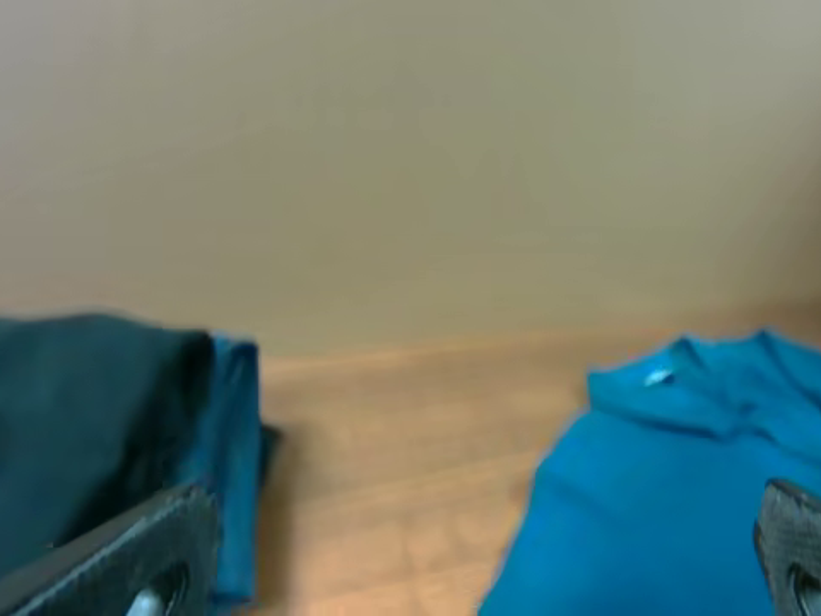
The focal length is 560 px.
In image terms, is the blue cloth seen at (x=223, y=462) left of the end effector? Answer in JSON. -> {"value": true}
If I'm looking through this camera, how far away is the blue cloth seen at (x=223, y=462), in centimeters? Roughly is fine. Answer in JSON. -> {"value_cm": 35}
